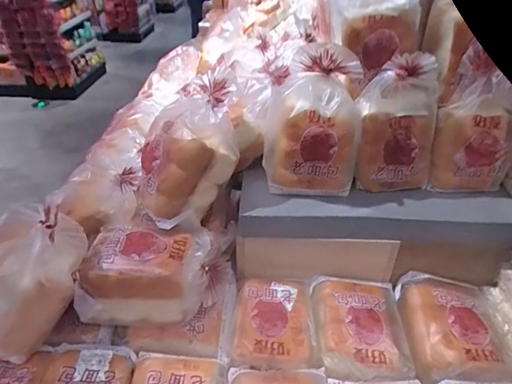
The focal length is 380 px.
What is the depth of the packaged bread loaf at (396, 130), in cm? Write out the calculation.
Edges: (398, 54), (395, 190)
Real size ~ 24.4 cm
Size in pixels = sqrt((398 - 395)**2 + (190 - 54)**2) = 136 px
Distance from the camera = focal length * real size / size in pixels = 380 * 24.4 / 136 = 68.2 cm
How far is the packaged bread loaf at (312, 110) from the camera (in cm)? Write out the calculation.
Edges: (322, 42), (308, 195)
Real size ~ 27.3 cm
Size in pixels = sqrt((322 - 308)**2 + (195 - 42)**2) = 154 px
Distance from the camera = focal length * real size / size in pixels = 380 * 27.3 / 154 = 67.4 cm
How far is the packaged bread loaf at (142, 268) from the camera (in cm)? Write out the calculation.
Edges: (77, 274), (203, 274)
Real size ~ 21.1 cm
Size in pixels = 203 - 77 = 126 px
Distance from the camera = focal length * real size / size in pixels = 380 * 21.1 / 126 = 63.6 cm
